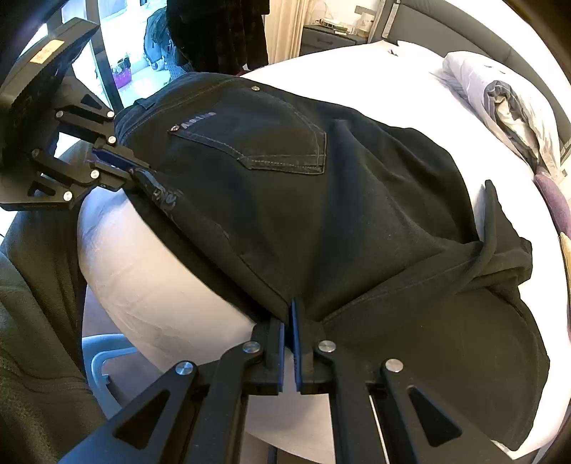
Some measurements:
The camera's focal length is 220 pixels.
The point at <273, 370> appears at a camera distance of 7.1cm.
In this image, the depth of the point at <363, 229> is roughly 13.0cm.
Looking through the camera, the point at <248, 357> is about 7.2cm away.
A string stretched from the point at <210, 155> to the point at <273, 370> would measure 14.9cm.
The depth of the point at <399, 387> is 5.4cm.
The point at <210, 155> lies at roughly 15.0cm from the camera.
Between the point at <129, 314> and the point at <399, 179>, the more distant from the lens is the point at <399, 179>.
